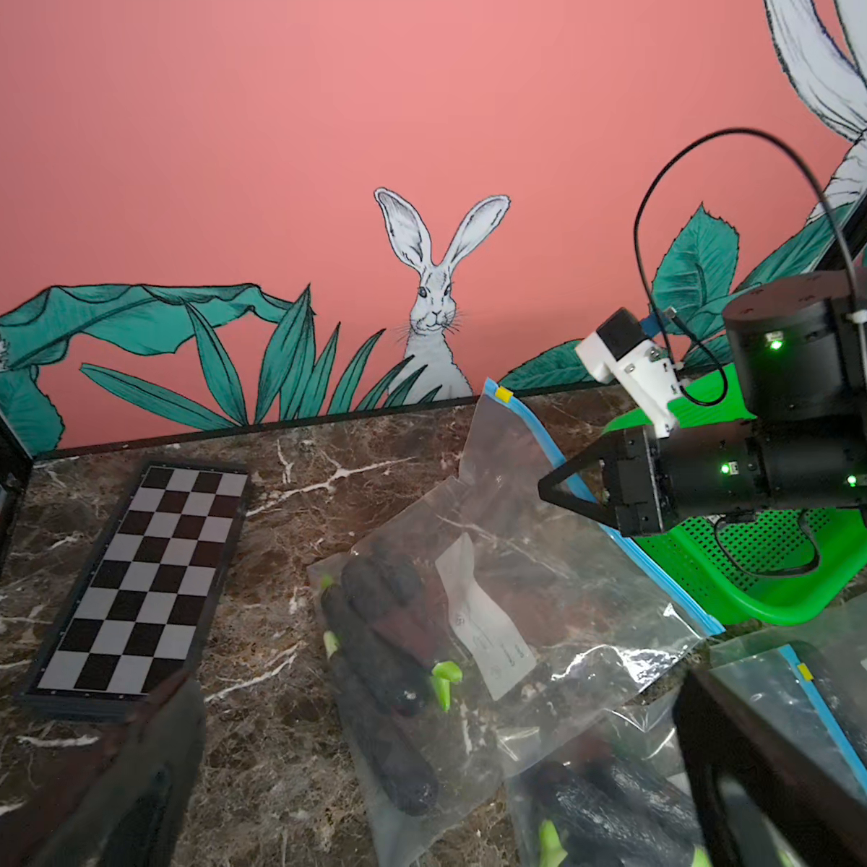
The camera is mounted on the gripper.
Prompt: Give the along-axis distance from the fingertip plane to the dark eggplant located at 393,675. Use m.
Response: Approx. 0.240m

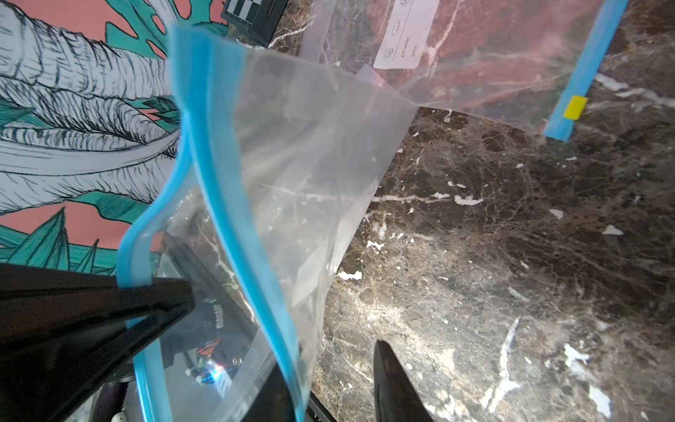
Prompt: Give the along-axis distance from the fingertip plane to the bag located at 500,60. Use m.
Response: Approx. 0.172m

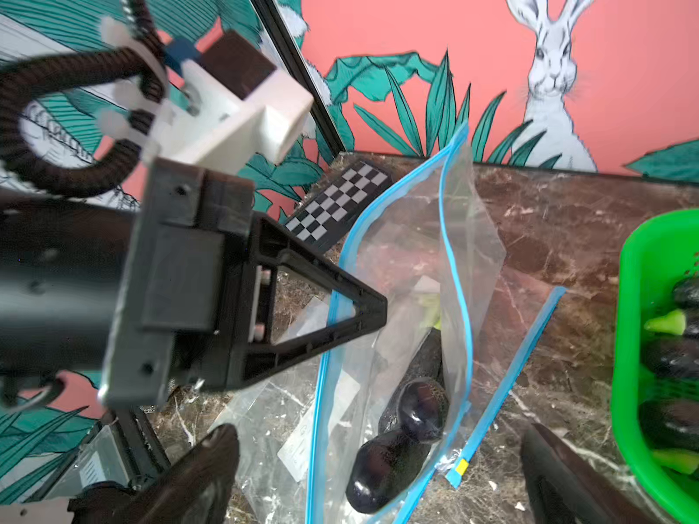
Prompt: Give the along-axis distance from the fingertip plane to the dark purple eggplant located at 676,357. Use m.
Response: Approx. 0.155m

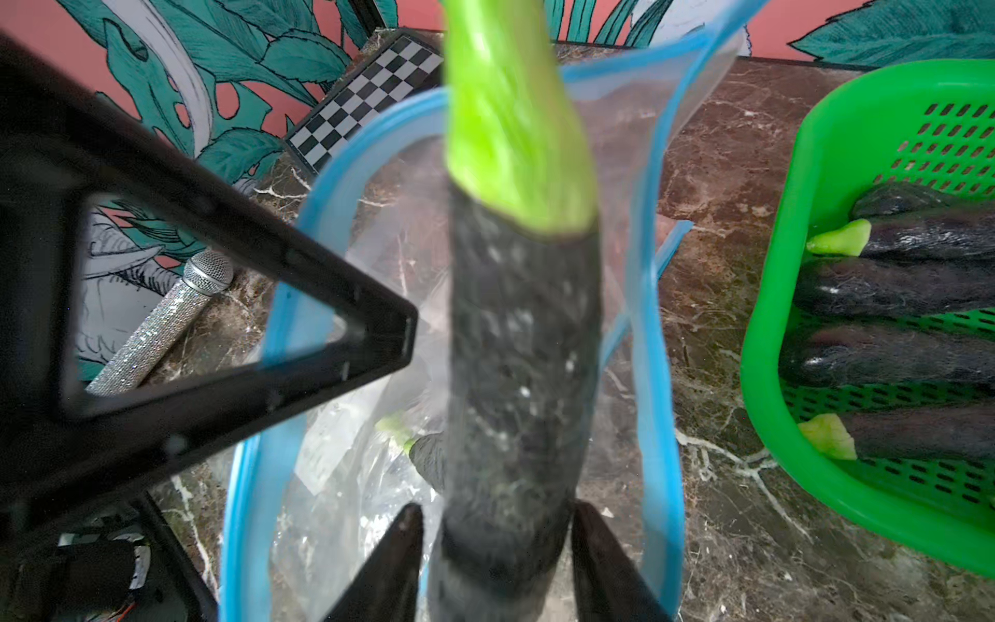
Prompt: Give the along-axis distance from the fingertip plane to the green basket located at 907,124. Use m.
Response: Approx. 0.196m

